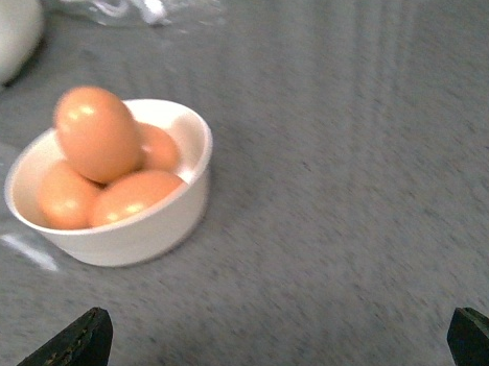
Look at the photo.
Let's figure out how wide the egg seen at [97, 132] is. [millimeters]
41 mm
